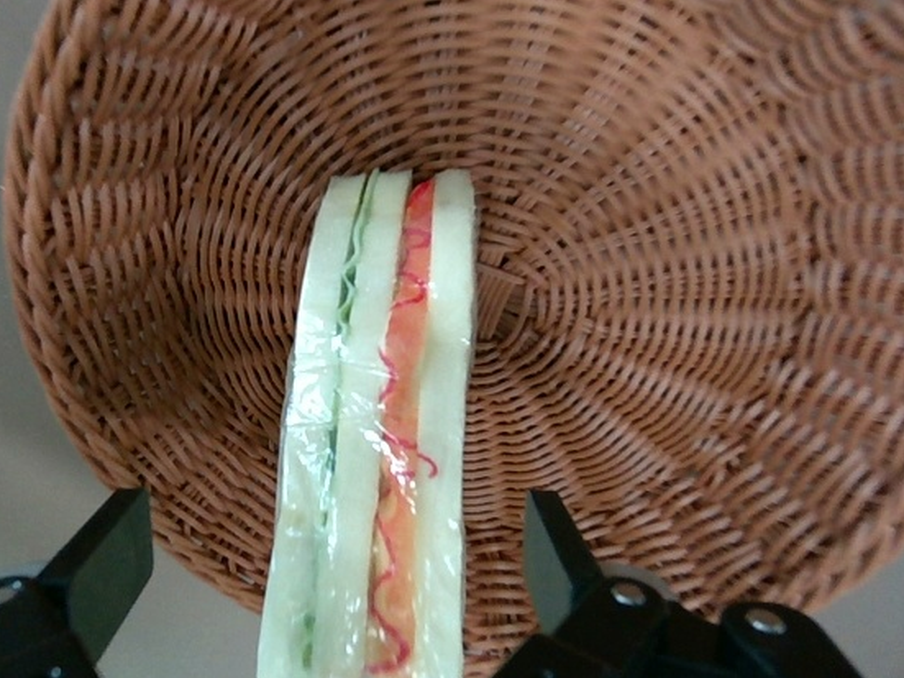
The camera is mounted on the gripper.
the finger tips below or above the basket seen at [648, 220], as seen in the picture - below
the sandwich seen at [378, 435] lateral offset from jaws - right by 1 cm
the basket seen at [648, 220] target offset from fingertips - right by 10 cm / up by 7 cm / forward by 5 cm
